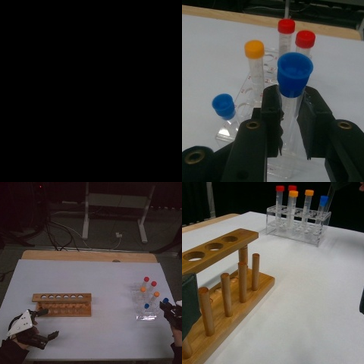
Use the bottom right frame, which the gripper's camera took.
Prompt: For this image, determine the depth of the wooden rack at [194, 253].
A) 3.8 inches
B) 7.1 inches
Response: B)

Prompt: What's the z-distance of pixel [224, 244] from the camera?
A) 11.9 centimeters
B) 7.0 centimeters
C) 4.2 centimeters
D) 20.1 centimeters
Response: D)

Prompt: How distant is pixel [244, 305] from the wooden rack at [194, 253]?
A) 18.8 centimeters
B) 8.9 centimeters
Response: B)

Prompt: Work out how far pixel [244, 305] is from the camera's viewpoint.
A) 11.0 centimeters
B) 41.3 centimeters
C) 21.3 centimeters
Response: C)

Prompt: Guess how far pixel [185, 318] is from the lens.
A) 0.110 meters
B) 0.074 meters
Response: B)

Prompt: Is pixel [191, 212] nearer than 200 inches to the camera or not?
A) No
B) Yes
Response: B)

